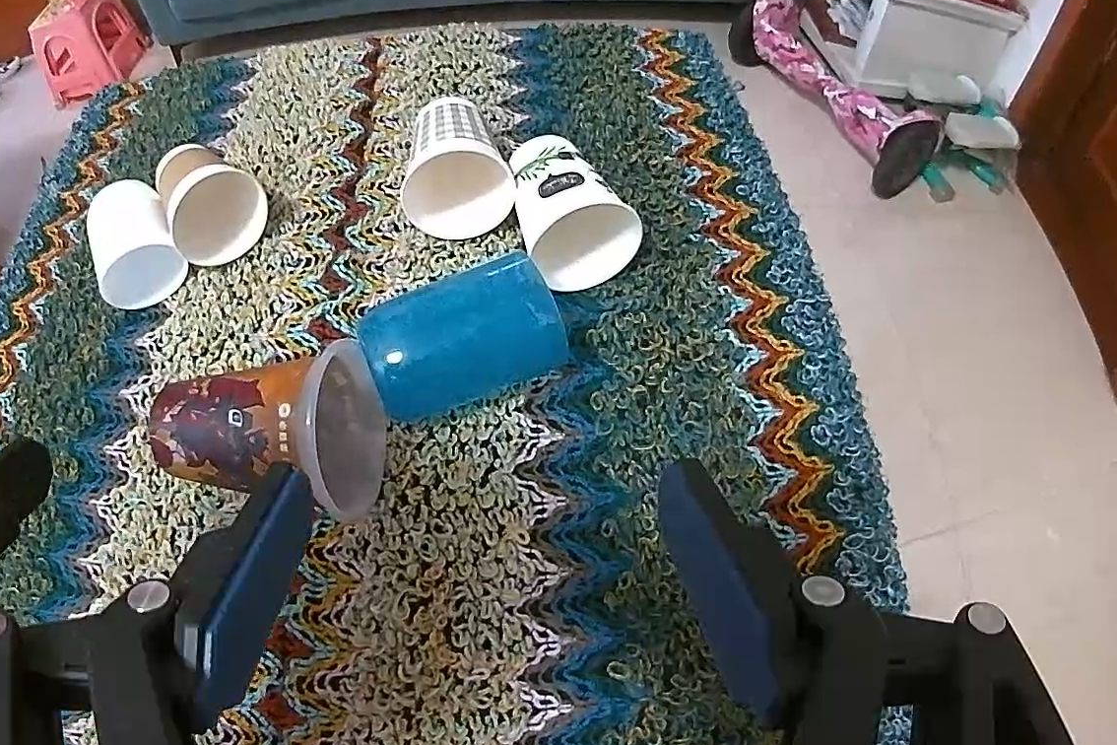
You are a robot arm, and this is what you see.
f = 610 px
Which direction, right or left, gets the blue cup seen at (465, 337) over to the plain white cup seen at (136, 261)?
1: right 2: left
2
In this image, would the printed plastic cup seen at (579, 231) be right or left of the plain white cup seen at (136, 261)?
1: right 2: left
1
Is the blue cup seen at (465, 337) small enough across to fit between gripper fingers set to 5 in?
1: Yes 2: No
1
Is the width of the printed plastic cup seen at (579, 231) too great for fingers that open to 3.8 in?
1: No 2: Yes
1
